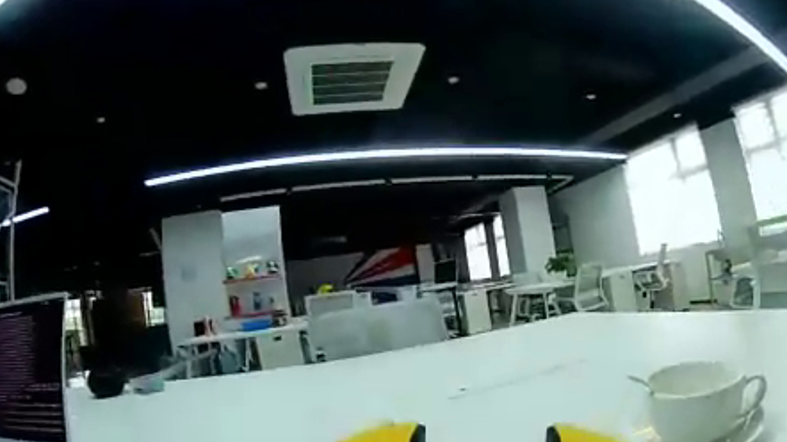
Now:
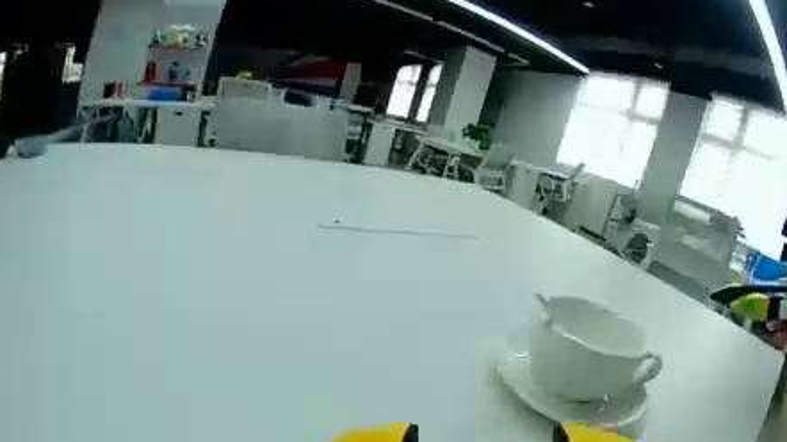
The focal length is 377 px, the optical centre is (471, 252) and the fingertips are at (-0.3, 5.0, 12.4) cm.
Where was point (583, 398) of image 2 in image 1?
[709, 440]
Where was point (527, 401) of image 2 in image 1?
out of view
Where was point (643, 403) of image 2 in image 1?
[762, 420]
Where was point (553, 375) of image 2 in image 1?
[677, 433]
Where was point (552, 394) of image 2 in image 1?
out of view
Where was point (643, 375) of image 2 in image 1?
[753, 397]
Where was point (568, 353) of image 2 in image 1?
[680, 410]
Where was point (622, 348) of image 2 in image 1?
[716, 384]
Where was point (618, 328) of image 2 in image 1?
[698, 370]
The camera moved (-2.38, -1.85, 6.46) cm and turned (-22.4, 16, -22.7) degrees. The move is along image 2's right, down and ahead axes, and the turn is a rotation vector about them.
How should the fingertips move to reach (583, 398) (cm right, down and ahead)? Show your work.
Match in image 1: (709, 440)
Lens distortion: too large to triangulate
Depth ~ 28.1 cm
Right of the camera ~ 9.1 cm
Down from the camera ~ 11.8 cm
Offset = (right, down, depth) - fingertips = (9.1, 11.8, 28.1) - (-0.3, 5.0, 12.4) = (9.4, 6.8, 15.7) cm
Between the fingers? no
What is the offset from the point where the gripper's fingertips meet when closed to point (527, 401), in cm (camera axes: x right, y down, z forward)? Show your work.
Match in image 1: out of view, so can't triangulate
Depth ~ 27.6 cm
Right of the camera ~ 4.4 cm
Down from the camera ~ 11.6 cm
Offset = (right, down, depth) - fingertips = (4.4, 11.6, 27.6) - (-0.3, 5.0, 12.4) = (4.7, 6.6, 15.2) cm
Between the fingers? no
